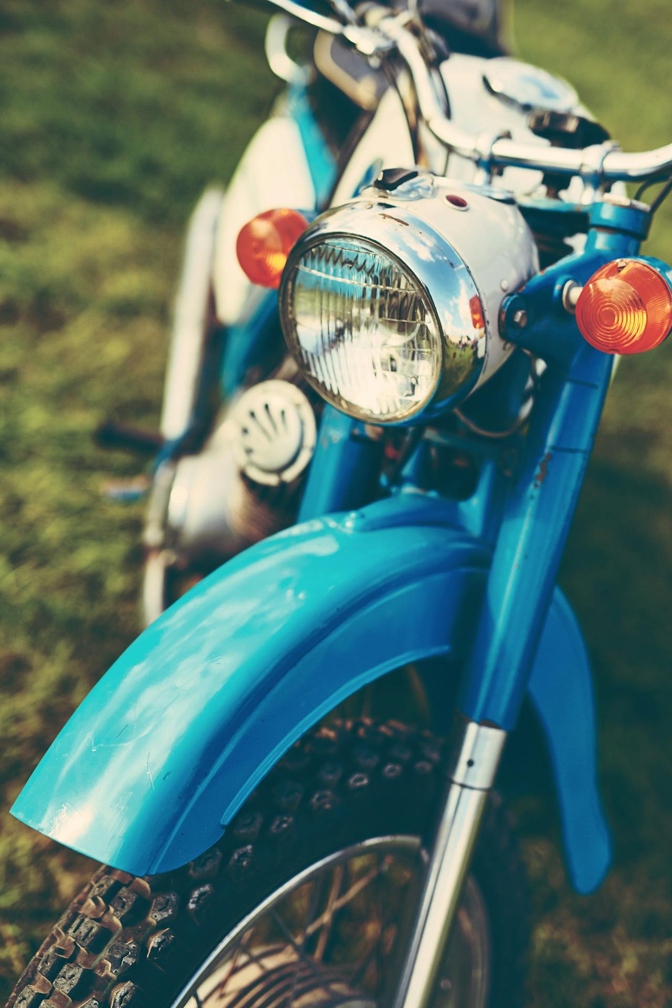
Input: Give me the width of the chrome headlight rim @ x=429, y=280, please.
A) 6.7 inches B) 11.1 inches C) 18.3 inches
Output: A)
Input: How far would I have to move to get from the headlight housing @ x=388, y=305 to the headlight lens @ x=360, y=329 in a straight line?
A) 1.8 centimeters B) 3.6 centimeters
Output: B)
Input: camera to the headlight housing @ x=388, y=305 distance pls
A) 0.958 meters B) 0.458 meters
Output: A)
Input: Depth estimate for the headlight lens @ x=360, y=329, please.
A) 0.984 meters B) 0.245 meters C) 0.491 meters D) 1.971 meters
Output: A)
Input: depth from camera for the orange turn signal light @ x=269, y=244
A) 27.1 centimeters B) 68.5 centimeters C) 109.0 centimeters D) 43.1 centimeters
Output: C)
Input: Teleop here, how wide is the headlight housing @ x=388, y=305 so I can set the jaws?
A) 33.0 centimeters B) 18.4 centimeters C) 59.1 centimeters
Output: B)
